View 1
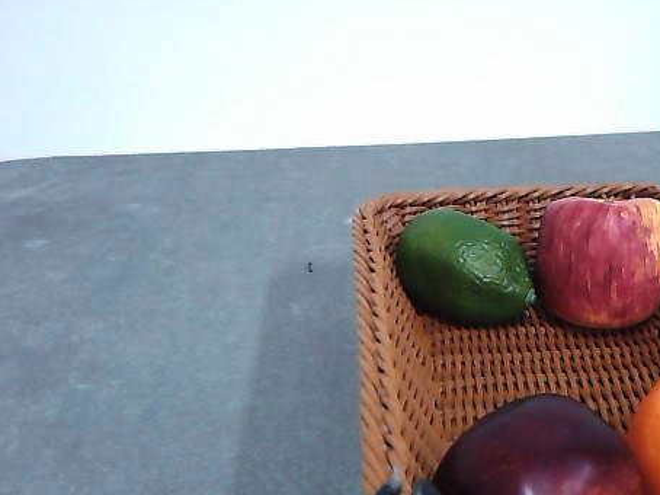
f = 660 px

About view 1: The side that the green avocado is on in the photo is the right.
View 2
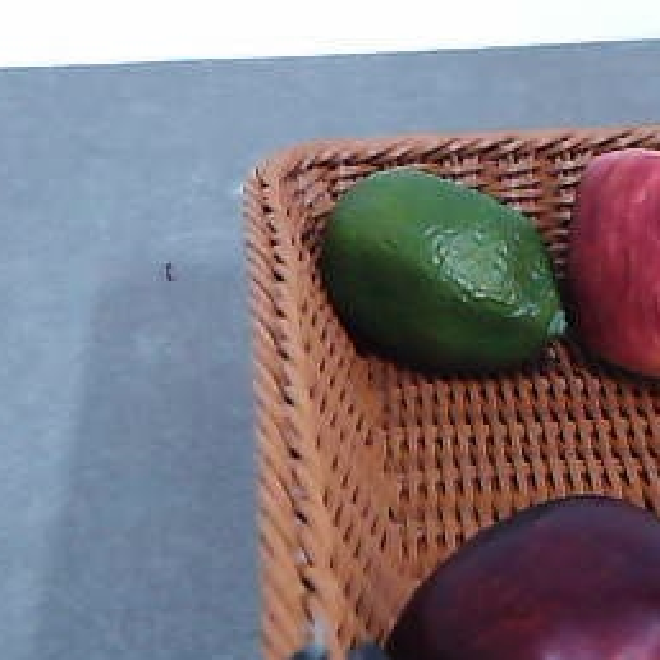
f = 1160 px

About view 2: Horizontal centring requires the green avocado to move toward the left.
